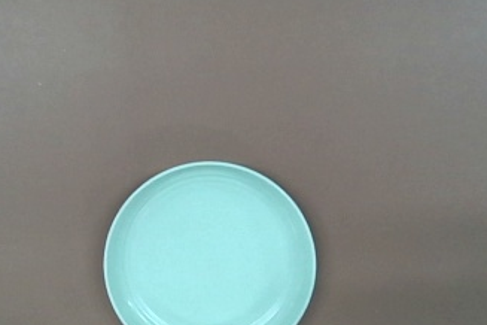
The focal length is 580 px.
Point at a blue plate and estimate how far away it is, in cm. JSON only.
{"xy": [212, 251], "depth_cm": 55.5}
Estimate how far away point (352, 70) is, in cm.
53.0
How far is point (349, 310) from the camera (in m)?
0.560
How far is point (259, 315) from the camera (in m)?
0.558
